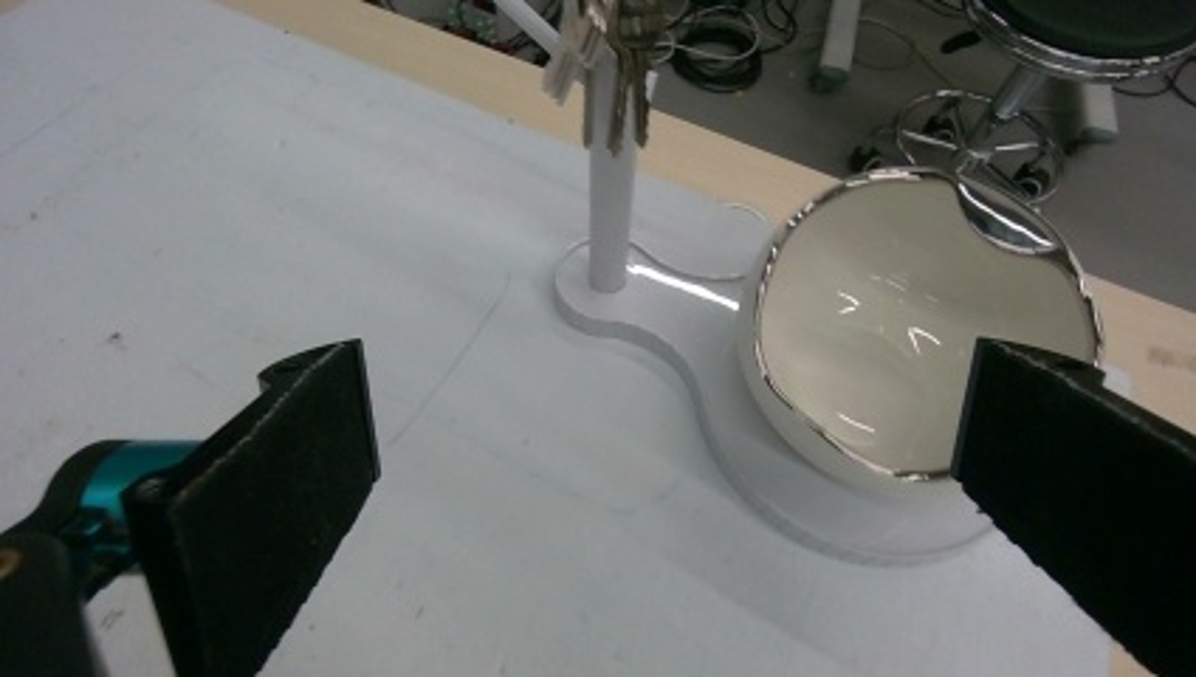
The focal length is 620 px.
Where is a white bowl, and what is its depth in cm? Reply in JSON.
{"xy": [915, 263], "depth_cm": 28.2}
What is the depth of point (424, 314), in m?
0.34
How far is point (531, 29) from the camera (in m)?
0.23
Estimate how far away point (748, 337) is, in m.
0.26
